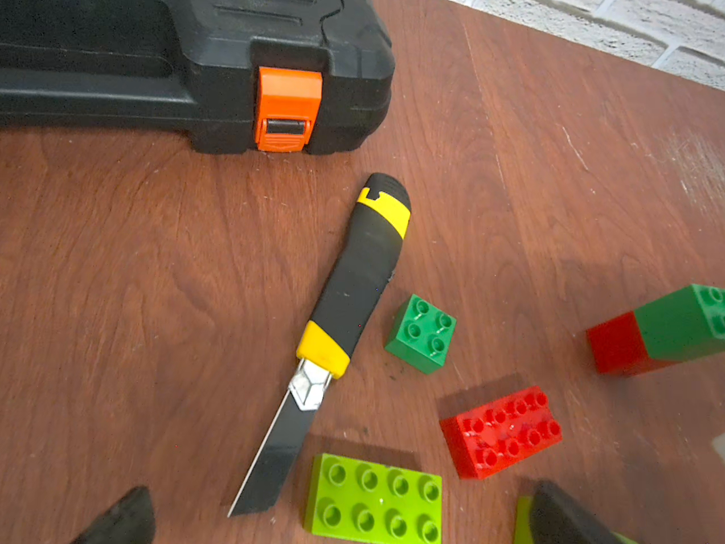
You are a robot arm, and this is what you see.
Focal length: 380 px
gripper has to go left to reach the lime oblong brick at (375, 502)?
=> No.
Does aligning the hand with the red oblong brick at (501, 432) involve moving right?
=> Yes.
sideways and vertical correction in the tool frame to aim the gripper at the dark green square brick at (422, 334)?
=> 4.4cm to the right, then 3.9cm down.
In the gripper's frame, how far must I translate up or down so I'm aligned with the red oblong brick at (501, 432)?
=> 8.3cm down.
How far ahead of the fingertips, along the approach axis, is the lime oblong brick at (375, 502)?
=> About 5.3cm.
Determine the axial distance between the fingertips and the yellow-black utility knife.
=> About 13.1cm.
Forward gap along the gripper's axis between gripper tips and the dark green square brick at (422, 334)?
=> About 12.2cm.
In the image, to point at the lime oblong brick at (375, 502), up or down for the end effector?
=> Down.
